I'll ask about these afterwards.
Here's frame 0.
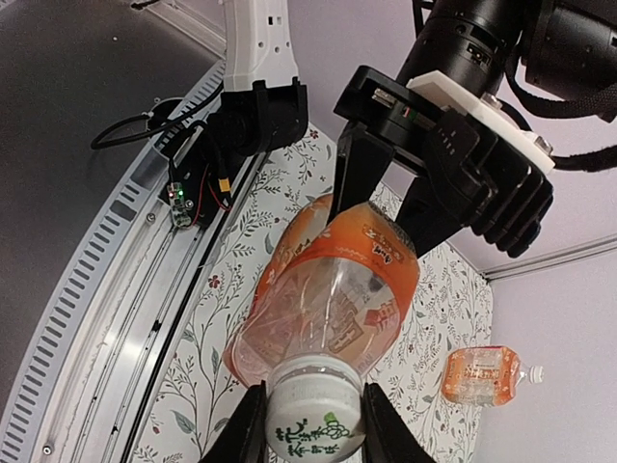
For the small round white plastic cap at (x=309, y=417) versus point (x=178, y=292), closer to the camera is the small round white plastic cap at (x=309, y=417).
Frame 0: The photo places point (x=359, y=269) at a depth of 12.6 centimetres.
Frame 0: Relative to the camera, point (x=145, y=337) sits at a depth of 29.9 centimetres.
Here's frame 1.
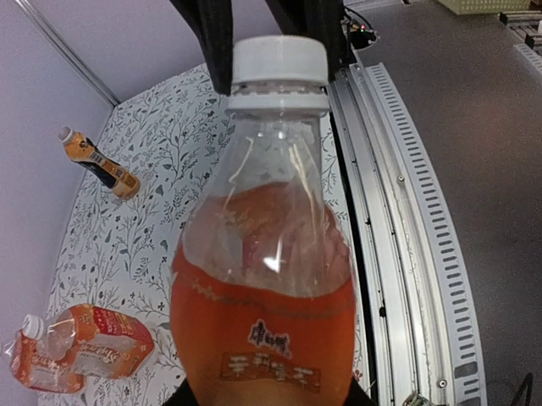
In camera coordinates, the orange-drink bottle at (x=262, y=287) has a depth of 5.9 centimetres.
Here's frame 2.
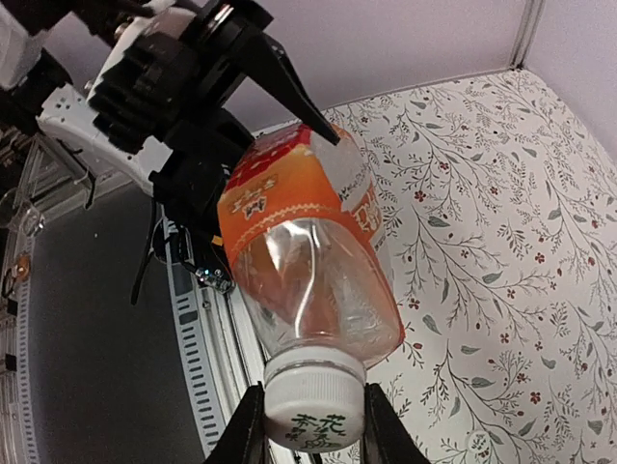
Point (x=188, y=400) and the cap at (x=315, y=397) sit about 37.5 centimetres from each other.
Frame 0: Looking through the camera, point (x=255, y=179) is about 43.7 centimetres away.
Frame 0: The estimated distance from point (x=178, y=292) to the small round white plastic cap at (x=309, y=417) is 29.7 centimetres.
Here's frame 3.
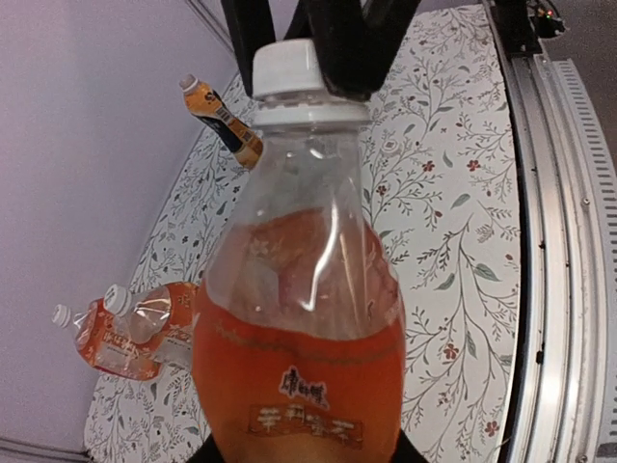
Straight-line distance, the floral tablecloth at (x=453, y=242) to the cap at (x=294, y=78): 34.1 centimetres.
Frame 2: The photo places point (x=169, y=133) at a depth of 16.5 centimetres.
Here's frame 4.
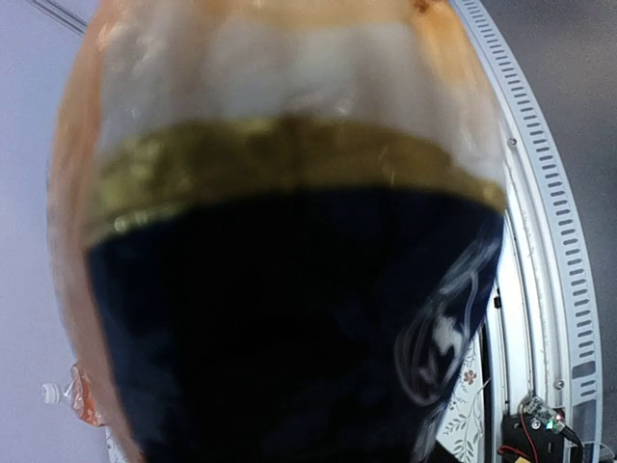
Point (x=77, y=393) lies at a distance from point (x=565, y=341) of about 63.3 centimetres.
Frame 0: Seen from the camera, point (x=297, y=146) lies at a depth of 50.5 centimetres.
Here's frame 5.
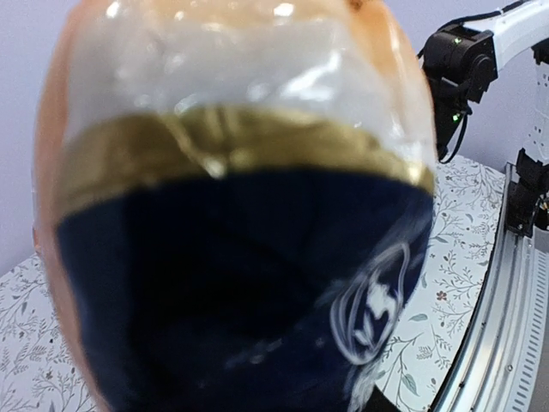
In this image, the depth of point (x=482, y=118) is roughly 64.1 centimetres.
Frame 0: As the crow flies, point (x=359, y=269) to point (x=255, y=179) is 33.5 centimetres.
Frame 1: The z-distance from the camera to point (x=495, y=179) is 32.3 centimetres.
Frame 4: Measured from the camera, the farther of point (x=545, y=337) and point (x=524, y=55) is point (x=524, y=55).
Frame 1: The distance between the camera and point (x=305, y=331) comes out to 5.5 centimetres.
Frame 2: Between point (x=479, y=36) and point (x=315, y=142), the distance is 69.2 centimetres.
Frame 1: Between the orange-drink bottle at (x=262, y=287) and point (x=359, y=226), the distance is 34.1 centimetres.
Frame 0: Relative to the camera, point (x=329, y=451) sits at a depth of 7.6 centimetres.
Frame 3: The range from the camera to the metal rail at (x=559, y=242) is 28.7 centimetres.
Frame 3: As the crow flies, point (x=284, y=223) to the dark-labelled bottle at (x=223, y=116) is 48.3 centimetres.
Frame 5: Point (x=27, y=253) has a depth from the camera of 48.8 centimetres.
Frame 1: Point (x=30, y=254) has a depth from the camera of 54.8 centimetres.
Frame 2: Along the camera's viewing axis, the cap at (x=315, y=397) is 7.6 centimetres out.
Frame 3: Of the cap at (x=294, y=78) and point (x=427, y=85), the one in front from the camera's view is the cap at (x=294, y=78).
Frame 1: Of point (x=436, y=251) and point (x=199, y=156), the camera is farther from point (x=199, y=156).
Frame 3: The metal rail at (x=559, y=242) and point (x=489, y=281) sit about 9.4 centimetres from each other.
